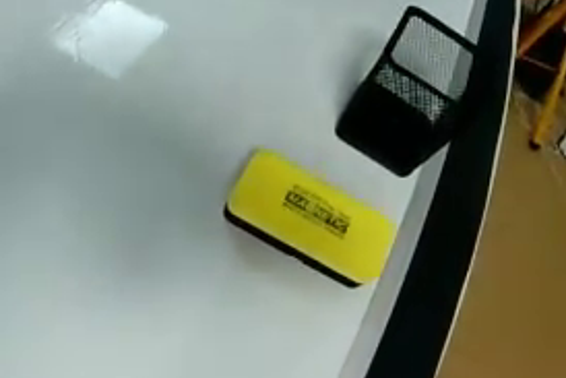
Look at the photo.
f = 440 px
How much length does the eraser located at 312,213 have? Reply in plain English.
The true length of the eraser located at 312,213, not its pixel size, is 4.4 in.
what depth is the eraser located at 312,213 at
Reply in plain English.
The eraser located at 312,213 appears at a camera distance of 11.1 in.
